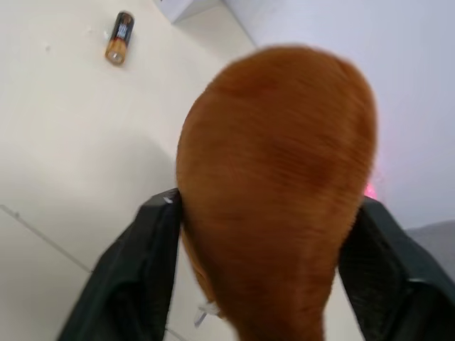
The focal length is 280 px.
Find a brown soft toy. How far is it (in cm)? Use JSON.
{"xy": [277, 145], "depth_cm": 6.8}
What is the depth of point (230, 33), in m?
0.43
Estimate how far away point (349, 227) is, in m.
0.07
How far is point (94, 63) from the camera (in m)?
0.21
